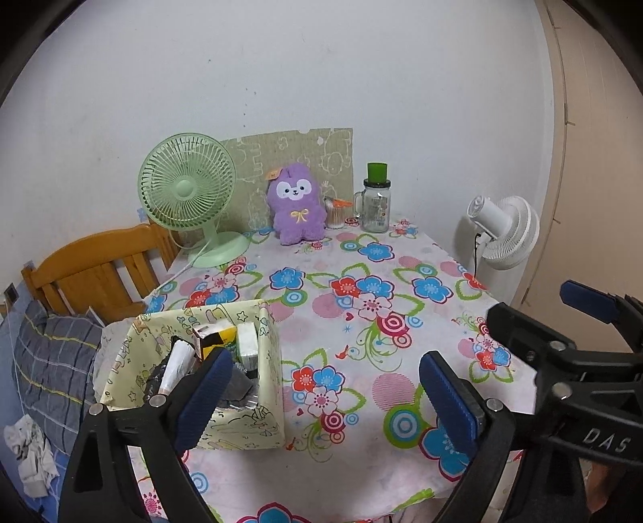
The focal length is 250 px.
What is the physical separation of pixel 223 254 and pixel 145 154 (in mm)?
415

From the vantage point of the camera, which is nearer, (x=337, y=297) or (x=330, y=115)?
(x=337, y=297)

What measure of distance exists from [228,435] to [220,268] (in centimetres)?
44.2

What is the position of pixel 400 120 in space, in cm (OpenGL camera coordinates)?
(23.4, 49.6, -62.0)

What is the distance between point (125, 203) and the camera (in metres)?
0.567

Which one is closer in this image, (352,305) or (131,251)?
(352,305)

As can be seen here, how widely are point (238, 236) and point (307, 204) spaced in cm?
21.1

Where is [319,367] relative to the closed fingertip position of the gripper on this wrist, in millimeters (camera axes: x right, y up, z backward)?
(-6, -84, -196)

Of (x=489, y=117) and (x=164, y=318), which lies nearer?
(x=164, y=318)

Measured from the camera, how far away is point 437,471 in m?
0.189

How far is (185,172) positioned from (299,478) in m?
0.531

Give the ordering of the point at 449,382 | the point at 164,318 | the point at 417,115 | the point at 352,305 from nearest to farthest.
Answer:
the point at 449,382 < the point at 164,318 < the point at 352,305 < the point at 417,115

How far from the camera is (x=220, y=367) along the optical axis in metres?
0.099

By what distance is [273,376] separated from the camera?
232mm

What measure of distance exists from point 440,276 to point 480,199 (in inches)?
17.40

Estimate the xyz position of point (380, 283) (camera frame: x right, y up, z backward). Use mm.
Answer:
(111, -4, -475)

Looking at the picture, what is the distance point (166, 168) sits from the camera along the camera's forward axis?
0.384 meters

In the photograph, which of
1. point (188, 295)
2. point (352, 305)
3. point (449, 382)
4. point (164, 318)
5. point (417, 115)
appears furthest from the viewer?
point (417, 115)

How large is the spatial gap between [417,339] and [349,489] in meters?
0.239

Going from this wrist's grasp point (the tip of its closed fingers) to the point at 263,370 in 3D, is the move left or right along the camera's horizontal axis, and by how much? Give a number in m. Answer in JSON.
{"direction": "left", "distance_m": 0.056}

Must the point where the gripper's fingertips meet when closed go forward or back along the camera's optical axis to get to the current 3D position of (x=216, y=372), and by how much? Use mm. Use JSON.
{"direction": "back", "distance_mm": 37}

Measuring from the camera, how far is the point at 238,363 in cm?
25.1

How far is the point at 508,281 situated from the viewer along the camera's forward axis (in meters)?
1.159

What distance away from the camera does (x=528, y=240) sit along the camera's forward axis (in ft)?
1.967

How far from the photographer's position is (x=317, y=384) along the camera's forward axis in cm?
30.4

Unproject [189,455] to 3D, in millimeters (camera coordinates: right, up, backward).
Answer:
(-162, -211, -211)

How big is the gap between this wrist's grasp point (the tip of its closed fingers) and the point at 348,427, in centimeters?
18.3
